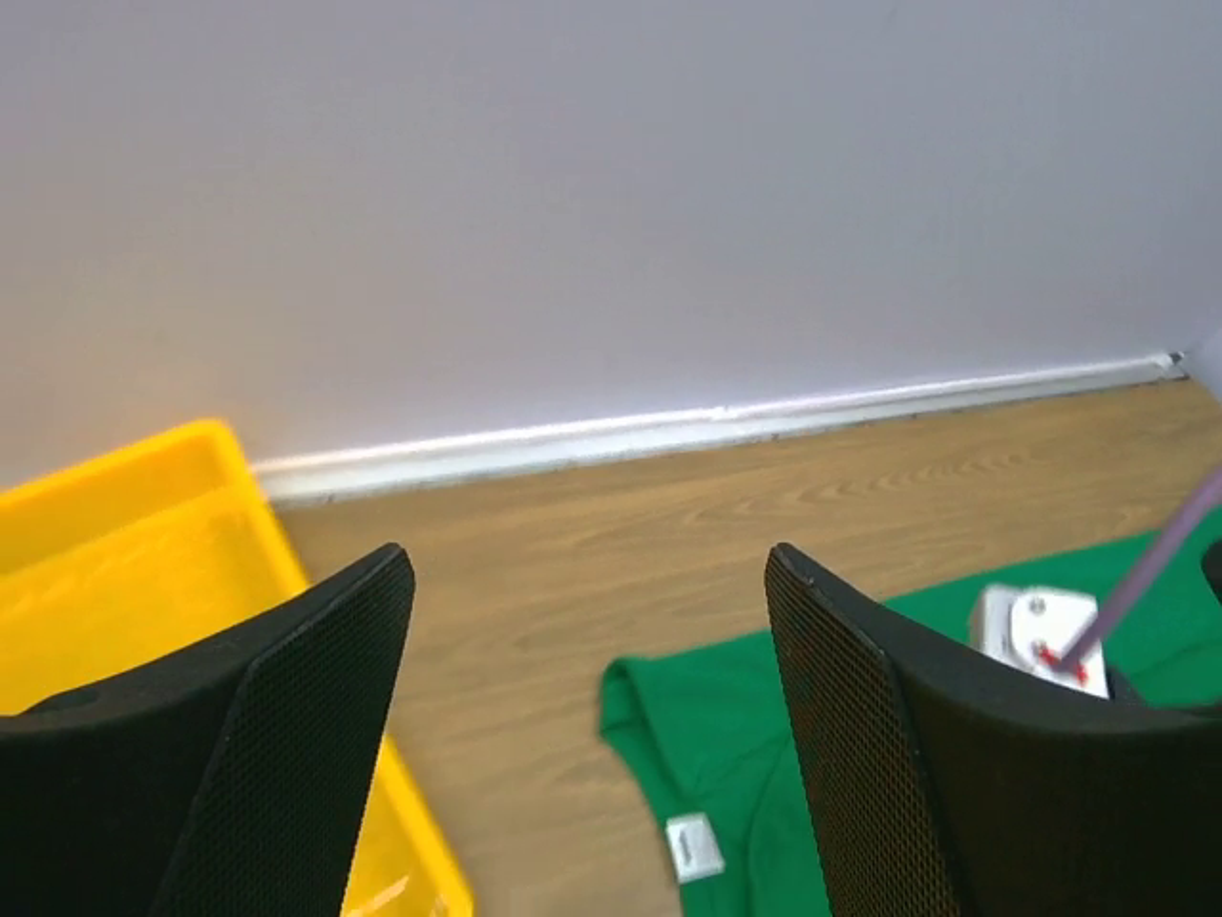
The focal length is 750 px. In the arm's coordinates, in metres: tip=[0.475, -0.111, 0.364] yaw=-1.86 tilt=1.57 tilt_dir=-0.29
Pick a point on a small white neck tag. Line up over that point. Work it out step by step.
Small white neck tag: pixel (692, 845)
Spot straight below the gripper: (527, 885)
Gap right in the image ≈ 0.096 m
Gap up in the image ≈ 0.022 m
Image right, in the arm's axes = (cos(yaw), sin(yaw)) = (cos(-1.86), sin(-1.86)) = (-0.285, -0.958)
Image up, in the arm's axes = (-sin(yaw), cos(yaw)) = (0.958, -0.285)
Move = gap right × image right + gap up × image up = 0.096 × (-0.285, -0.958) + 0.022 × (0.958, -0.285) = (-0.006, -0.098) m
Goal = tip + move = (0.475, -0.111) + (-0.006, -0.098) = (0.469, -0.209) m
Length of the move = √((-0.006)² + (-0.098)²) = 0.098 m
Lined up before the move (within 0.02 m)? 0.098 ≥ 0.02, so no
